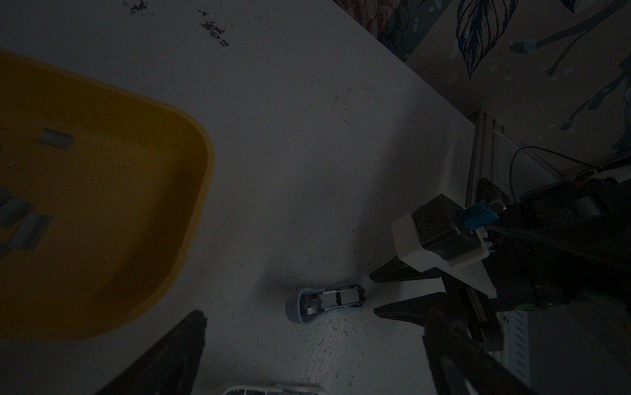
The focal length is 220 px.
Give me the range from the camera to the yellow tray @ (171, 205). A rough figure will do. 222 millimeters.
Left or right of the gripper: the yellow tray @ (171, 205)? Left.
